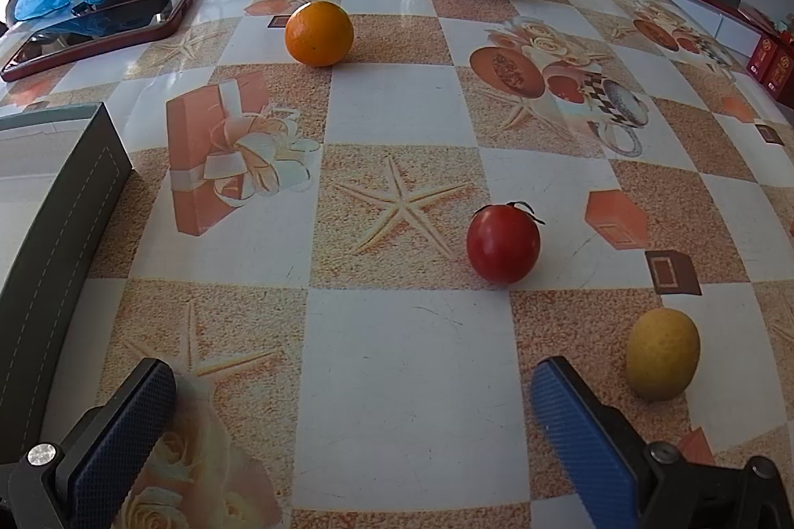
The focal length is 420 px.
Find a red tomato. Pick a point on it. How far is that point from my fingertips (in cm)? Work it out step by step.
Where the fingertips would meet: pixel (350, 353), depth ≈ 13.1 cm
Red tomato: pixel (501, 243), depth ≈ 11.6 cm
Ahead = object depth - fingertip depth = 11.6 - 13.1 = -1.5 cm
Right of the fingertips ≈ 4.3 cm
Down from the fingertips ≈ -3.4 cm
Straight-line distance = sqrt(ahead^2 + right^2 + down^2) = sqrt((-1.5)^2 + 4.3^2 + (-3.4)^2) = 5.7 cm
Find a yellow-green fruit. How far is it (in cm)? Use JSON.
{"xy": [663, 353], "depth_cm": 9.2}
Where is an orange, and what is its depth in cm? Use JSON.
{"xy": [319, 34], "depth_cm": 18.0}
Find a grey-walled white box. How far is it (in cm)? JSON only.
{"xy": [73, 214], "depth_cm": 12.0}
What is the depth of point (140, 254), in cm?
13.5
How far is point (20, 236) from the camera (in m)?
0.140
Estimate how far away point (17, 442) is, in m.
0.083
